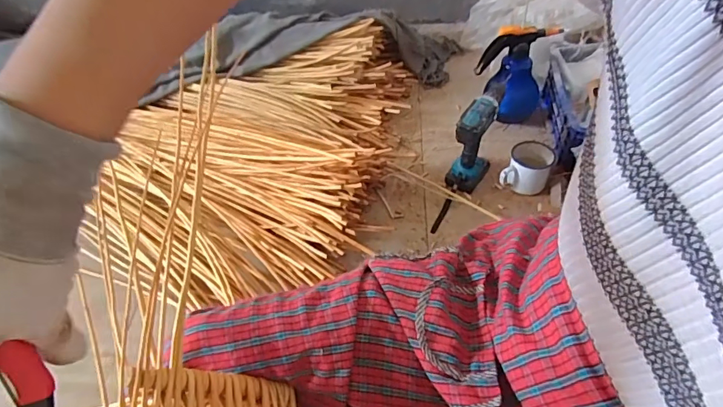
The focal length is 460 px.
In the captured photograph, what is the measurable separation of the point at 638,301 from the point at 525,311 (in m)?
0.17

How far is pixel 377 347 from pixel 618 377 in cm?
24.5

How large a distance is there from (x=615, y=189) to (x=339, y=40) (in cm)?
114.7

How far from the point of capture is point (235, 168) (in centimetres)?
105.3

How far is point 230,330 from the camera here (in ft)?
1.51

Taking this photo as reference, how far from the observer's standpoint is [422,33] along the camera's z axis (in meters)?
1.55

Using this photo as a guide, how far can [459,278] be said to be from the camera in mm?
500

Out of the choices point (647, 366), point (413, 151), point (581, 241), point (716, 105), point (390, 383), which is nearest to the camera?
point (716, 105)

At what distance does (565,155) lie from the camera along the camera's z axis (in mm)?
1071

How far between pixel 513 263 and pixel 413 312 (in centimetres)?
11.0

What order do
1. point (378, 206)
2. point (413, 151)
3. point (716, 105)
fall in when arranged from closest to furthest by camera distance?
point (716, 105) < point (378, 206) < point (413, 151)

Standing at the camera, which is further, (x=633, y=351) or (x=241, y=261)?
(x=241, y=261)

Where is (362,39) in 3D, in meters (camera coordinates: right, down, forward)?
(0.002, -0.449, 1.264)

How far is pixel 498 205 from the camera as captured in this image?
1052 millimetres

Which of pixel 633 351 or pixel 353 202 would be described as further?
pixel 353 202

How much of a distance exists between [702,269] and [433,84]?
1203 mm

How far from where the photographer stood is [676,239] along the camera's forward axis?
0.22 metres

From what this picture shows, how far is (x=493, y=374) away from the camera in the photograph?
16.18 inches

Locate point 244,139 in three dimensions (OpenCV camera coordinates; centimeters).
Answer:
(-27.4, -15.0, 108.5)

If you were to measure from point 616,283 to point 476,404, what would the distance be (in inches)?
7.79

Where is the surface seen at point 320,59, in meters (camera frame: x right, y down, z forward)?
(-0.114, -0.395, 1.271)

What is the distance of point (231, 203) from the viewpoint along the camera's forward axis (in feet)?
3.43

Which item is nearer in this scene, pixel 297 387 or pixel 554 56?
pixel 297 387
